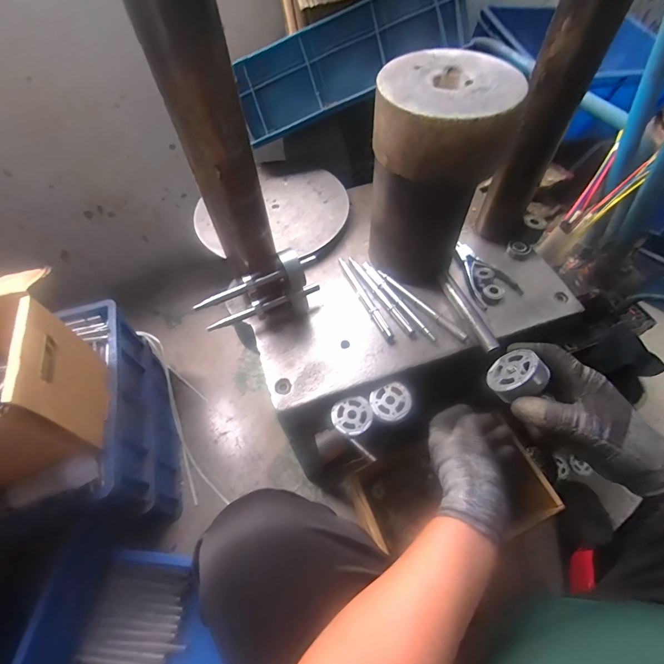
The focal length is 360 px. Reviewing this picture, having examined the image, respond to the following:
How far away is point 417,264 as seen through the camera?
498 mm

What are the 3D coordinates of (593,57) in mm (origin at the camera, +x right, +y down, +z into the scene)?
(274, -287, 376)

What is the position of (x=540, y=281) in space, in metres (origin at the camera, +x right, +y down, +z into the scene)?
(0.311, -0.076, 0.536)

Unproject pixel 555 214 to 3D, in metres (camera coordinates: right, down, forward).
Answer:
(0.446, -0.235, 0.717)

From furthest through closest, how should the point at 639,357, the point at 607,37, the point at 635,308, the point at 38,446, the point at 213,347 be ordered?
the point at 213,347
the point at 635,308
the point at 639,357
the point at 38,446
the point at 607,37

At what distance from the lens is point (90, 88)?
0.751 meters

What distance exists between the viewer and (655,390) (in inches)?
37.91

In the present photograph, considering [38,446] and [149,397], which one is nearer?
[38,446]

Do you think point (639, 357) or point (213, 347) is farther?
point (213, 347)

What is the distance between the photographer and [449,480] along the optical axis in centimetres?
36.6

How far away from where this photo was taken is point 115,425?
629 millimetres

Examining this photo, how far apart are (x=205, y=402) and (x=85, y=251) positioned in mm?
545

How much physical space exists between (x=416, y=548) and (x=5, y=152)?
105.6cm

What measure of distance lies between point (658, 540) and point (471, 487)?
1.041 feet

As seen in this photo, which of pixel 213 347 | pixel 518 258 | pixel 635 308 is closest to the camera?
pixel 518 258

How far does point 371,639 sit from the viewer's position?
0.890ft

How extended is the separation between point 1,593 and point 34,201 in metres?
0.805

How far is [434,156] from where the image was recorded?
36.2 centimetres

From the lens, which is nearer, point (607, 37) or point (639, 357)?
point (607, 37)

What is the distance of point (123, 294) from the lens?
1084mm

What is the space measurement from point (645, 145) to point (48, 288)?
53.13 inches

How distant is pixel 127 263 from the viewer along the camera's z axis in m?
1.054

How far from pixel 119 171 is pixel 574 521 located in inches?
50.40
